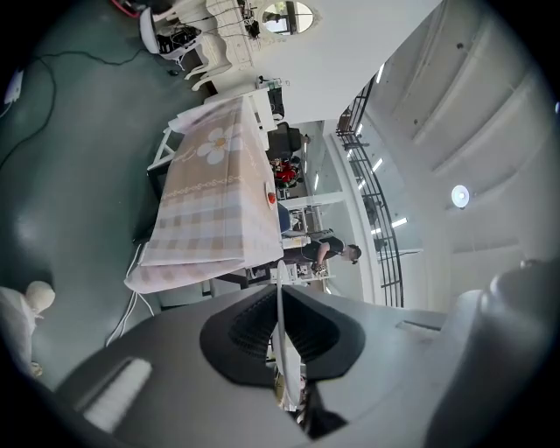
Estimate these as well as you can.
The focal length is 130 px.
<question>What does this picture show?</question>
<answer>It is a sideways wide-angle view from a gripper camera of a large indoor room with a cloth-covered table, white furniture and a person in dark clothing.</answer>
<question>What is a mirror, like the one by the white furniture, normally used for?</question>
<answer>Seeing your reflection</answer>
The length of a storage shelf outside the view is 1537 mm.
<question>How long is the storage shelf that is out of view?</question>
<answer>1537 mm</answer>
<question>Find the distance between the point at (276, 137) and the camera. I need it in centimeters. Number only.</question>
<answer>159.2</answer>
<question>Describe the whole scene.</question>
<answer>The view is rotated onto its side, with a grey-green floor on the left and a high white ceiling with lights on the right. A table draped in a checked cloth stands in the room, with white furniture and a mirror nearby and a person in the background. The dark jaws of a gripper appear at the bottom.</answer>
